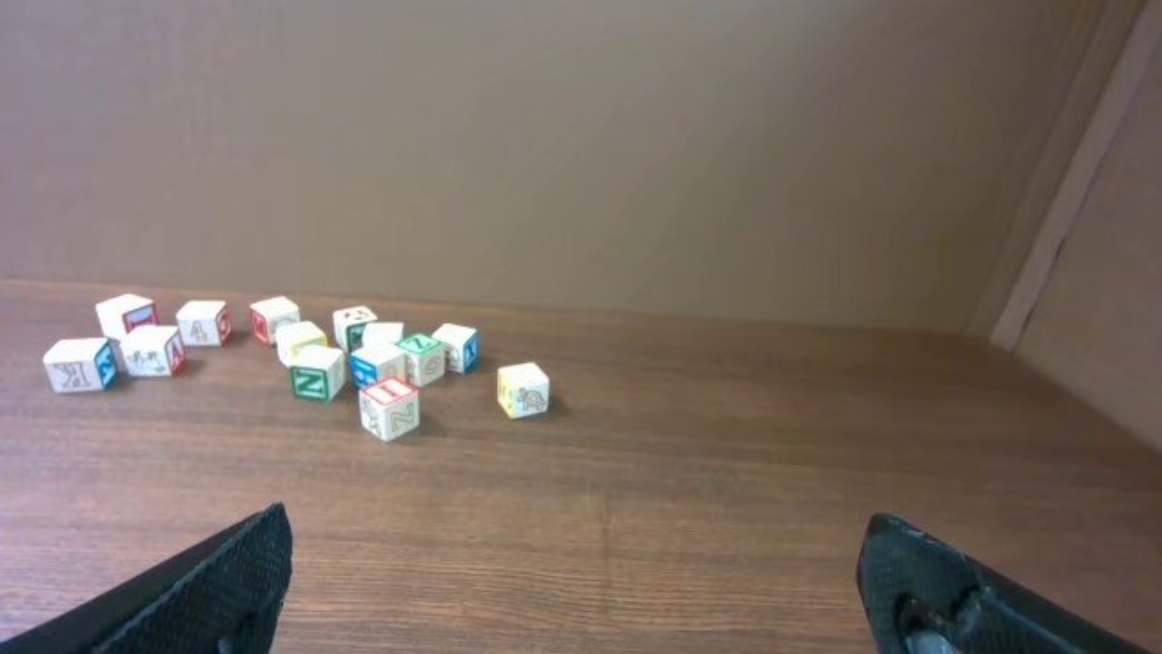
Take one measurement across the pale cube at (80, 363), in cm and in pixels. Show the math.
Physical span ≈ 3.9 cm
Edge pixels: (80, 338), (80, 391)
Span in pixels = 391 - 338 = 53 px
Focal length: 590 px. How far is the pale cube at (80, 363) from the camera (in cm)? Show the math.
Distance = focal length * physical span / span in pixels = 590 * 3.9 / 53 = 43.4 cm
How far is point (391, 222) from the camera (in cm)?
60.1
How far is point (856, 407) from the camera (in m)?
0.504
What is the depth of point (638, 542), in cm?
34.2
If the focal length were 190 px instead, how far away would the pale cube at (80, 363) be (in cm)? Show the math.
Distance = focal length * physical span / span in pixels = 190 * 3.9 / 53 = 14.0 cm
